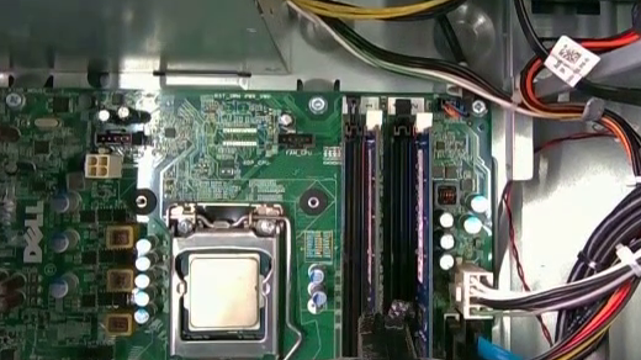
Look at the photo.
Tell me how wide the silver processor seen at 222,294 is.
About 0.031m.
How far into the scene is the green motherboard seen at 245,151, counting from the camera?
About 0.218m.
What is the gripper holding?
Nothing that can be clearly seen
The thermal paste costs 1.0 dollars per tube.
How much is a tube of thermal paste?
A tube of thermal paste costs 1.0 dollars.
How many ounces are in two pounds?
32 ounces
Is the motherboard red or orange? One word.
Green
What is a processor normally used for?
Running a computer's instructions
